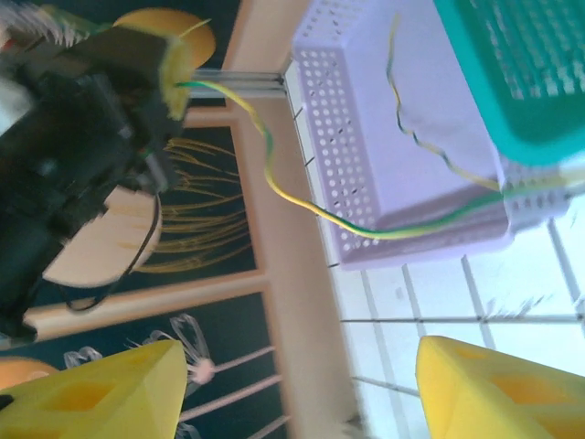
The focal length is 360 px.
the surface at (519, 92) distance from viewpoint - 22.8 cm.
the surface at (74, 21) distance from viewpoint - 55.0 cm.
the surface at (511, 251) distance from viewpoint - 33.9 cm.
